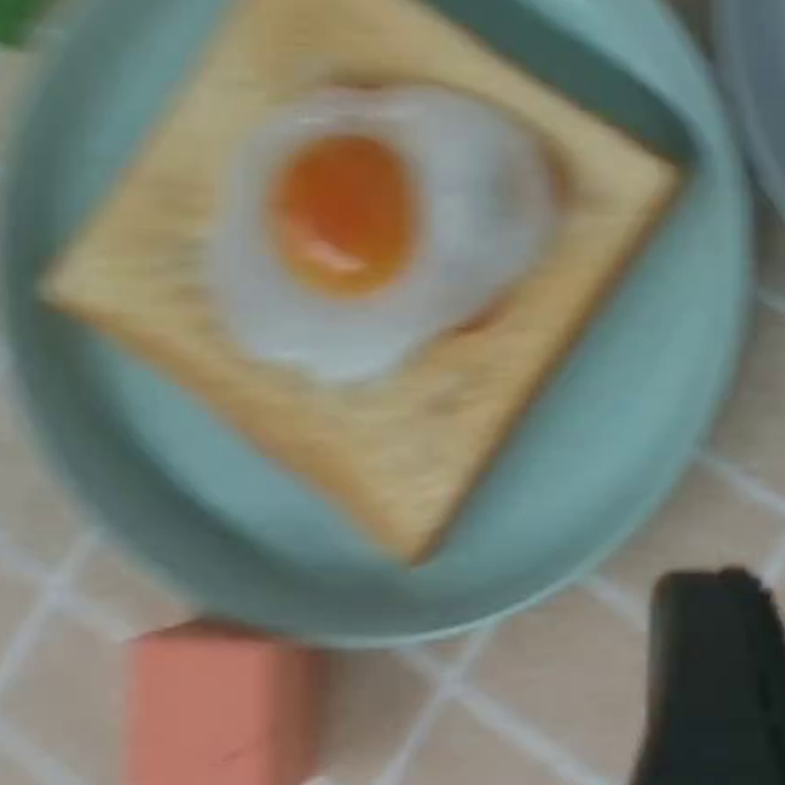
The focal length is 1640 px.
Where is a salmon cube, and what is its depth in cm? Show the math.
Location: (221, 715)
Edge pixels: (125, 706), (324, 723)
Size in the image = sqrt((324 - 125)^2 + (723 - 706)^2) = 200 px
True size: about 4.8 cm
Distance from the camera = focal length * true size / size in the image = 1640 * 4.8 / 200 = 39.4 cm
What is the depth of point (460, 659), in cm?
39.8
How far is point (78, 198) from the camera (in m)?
0.433
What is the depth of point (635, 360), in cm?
38.9
